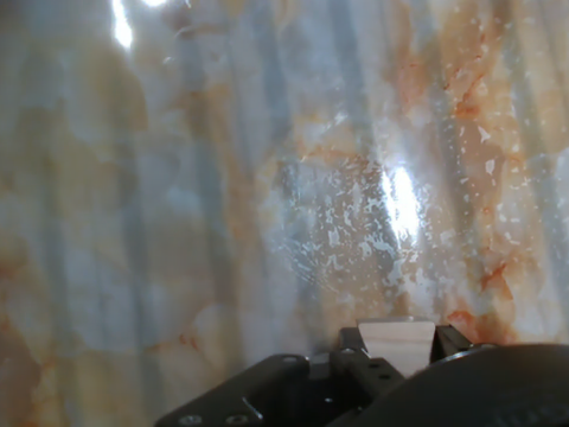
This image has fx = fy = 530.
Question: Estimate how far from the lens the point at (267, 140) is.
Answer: It's roughly 303 millimeters from the lens.

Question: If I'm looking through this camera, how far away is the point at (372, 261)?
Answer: It's 288 millimeters away.

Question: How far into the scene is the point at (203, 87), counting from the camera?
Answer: It's about 310 millimeters away.

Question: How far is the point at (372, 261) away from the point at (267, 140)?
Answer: Best guess: 90 millimeters.

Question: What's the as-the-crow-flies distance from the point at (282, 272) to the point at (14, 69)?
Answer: roughly 192 millimeters

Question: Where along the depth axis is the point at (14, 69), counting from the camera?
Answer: Approximately 315 millimeters.

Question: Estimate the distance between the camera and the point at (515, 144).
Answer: Around 291 millimeters.

